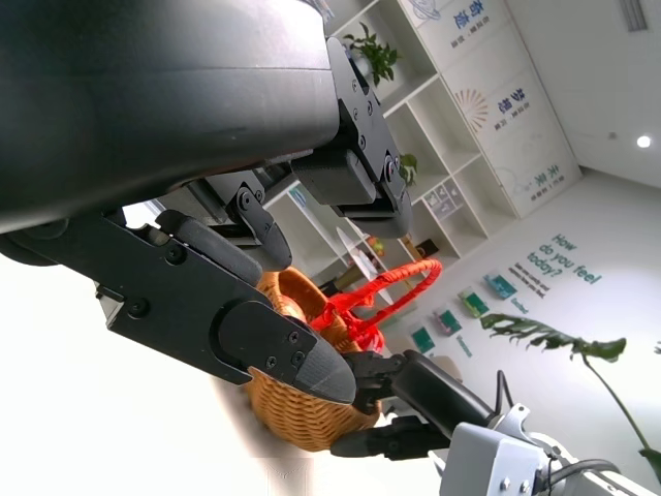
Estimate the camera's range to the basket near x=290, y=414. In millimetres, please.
325 mm
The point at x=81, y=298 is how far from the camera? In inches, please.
11.0 in
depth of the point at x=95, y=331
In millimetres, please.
271 mm
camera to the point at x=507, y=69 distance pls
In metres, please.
3.327 m
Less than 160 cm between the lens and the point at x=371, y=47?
no
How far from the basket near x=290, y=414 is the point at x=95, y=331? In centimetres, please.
15.6 cm
